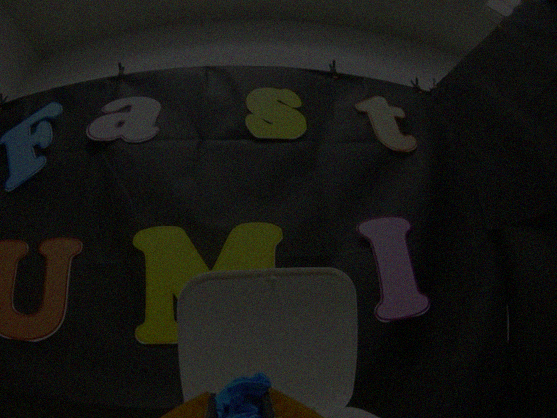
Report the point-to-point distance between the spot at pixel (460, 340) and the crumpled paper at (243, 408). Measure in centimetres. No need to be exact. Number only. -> 75
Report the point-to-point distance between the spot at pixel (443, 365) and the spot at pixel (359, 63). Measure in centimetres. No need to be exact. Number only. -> 133
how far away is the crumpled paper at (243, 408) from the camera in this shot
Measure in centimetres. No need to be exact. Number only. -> 11
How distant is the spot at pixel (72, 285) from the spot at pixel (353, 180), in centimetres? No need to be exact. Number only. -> 77
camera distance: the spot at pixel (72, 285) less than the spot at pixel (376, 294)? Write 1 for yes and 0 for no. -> 1
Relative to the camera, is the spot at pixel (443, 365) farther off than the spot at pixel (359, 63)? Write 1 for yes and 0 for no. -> 0
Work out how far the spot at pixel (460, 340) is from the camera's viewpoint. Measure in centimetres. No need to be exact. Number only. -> 60
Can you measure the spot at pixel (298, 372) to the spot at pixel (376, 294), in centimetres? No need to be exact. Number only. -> 46
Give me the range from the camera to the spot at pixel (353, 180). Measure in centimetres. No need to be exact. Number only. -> 82
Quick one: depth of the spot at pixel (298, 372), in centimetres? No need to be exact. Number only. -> 23
